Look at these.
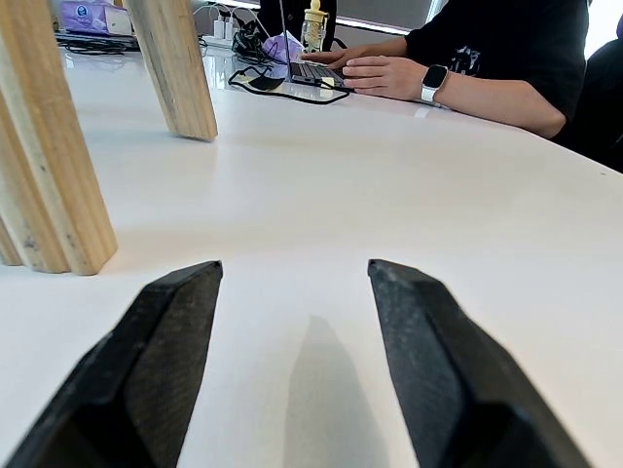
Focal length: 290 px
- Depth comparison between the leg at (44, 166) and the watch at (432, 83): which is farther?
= watch
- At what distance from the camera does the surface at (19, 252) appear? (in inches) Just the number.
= 5.4
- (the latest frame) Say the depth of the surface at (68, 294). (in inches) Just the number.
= 5.3
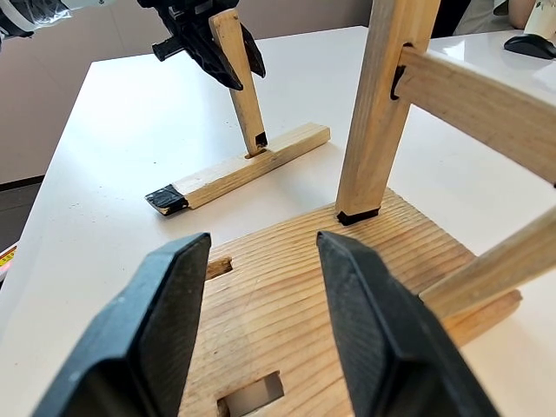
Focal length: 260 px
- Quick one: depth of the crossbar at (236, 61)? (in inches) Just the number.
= 9.4
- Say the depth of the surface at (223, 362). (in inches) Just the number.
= 5.8
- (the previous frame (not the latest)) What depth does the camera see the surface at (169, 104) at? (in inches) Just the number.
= 10.8
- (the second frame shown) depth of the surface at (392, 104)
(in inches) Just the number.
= 6.5
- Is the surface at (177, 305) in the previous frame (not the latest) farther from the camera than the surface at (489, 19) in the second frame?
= No.
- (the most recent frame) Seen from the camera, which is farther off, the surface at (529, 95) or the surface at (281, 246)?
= surface at (281, 246)
